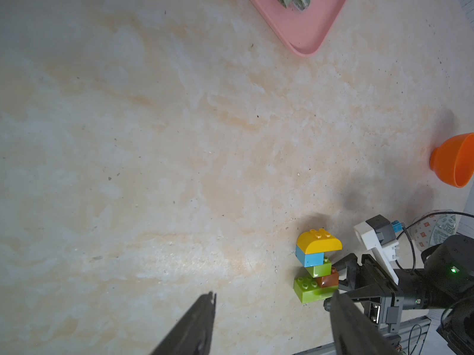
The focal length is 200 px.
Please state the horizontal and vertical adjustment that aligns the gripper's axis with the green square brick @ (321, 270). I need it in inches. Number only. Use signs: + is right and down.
[3, 6]

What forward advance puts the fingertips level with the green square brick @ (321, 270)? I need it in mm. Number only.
162

